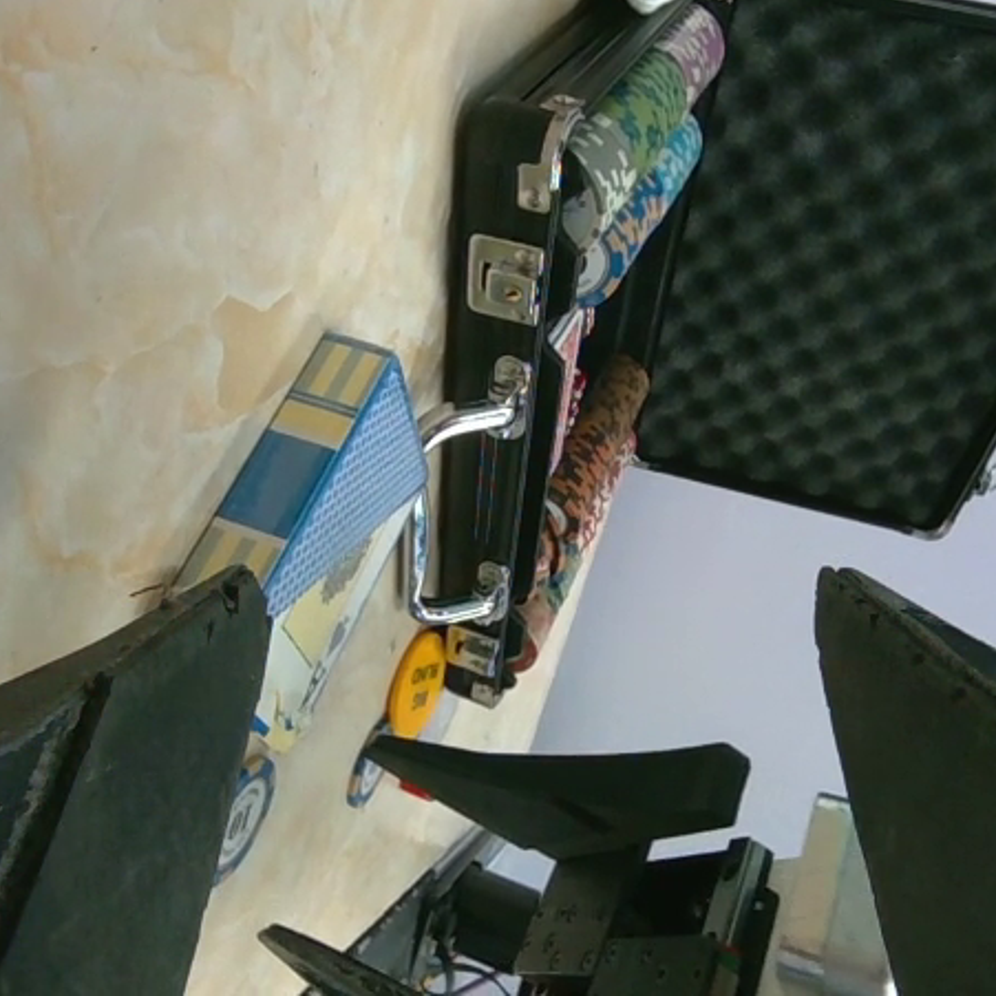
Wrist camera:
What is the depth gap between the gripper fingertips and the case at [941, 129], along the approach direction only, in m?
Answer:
0.330 metres
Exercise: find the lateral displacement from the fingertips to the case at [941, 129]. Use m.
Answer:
0.190 metres right
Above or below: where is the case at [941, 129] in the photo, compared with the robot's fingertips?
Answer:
above
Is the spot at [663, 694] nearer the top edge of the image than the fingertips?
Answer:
no
